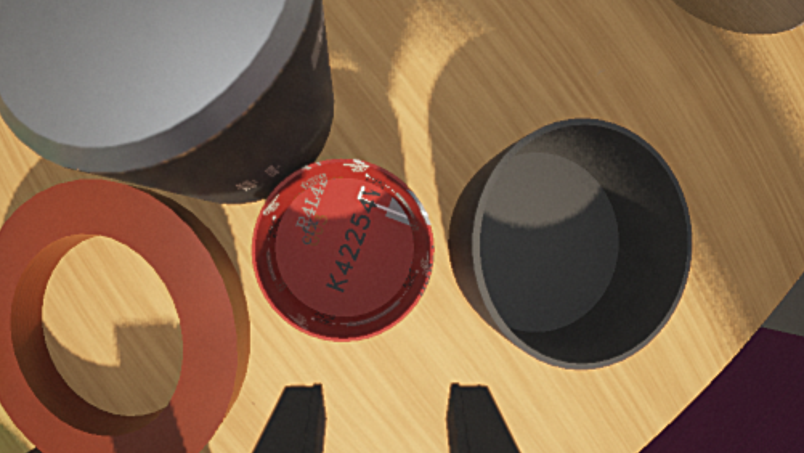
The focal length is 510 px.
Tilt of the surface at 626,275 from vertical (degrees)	4
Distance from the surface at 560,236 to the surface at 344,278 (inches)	3.4
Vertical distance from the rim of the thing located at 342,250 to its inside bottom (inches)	1.5
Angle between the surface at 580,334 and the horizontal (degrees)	87
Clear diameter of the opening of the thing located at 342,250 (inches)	2.0
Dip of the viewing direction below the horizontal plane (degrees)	84
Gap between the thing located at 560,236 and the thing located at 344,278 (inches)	0.4
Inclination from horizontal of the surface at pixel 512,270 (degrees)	0
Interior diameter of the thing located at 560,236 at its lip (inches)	2.9
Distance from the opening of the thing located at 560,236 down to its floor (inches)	1.8
